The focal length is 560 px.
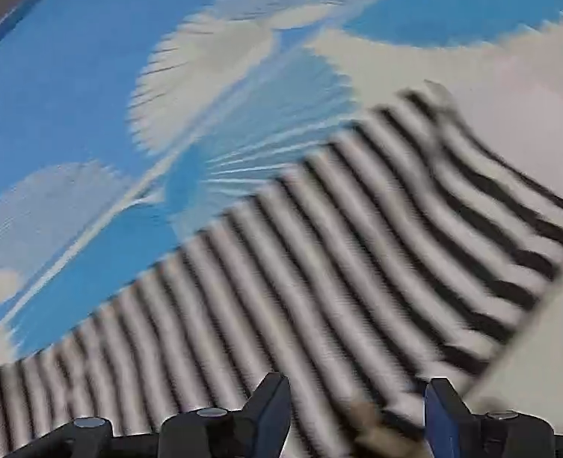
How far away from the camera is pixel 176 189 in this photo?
334 millimetres

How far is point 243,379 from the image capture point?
9.13 inches

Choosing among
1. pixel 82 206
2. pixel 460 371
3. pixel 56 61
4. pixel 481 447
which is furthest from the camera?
pixel 56 61

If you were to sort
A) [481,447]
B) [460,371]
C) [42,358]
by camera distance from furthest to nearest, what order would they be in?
[42,358]
[460,371]
[481,447]

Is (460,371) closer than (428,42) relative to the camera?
Yes

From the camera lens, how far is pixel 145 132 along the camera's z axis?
39.2 centimetres

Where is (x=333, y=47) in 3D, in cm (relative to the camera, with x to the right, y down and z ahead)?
(3.2, -12.0, 35.5)

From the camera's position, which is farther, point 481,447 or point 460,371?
point 460,371

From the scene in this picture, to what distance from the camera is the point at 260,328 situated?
0.799 ft

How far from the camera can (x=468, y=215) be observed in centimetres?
23.0

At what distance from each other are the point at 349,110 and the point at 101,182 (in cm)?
18.1

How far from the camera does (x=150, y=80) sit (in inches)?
17.33

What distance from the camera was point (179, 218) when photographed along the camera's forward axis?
31.7 centimetres

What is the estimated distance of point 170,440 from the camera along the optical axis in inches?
3.42

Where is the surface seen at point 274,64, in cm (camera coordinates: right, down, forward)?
(-0.7, -11.2, 37.3)

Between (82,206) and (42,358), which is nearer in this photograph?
(42,358)

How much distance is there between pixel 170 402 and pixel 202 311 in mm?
46

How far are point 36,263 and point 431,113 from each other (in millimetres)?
271

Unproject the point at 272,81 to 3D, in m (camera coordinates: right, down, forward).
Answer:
(-0.007, -0.097, 0.361)

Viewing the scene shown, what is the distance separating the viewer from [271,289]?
9.94 inches

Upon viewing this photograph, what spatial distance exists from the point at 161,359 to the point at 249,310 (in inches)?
1.92

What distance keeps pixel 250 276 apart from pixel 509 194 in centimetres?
12.3

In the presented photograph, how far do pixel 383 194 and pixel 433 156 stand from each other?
30mm
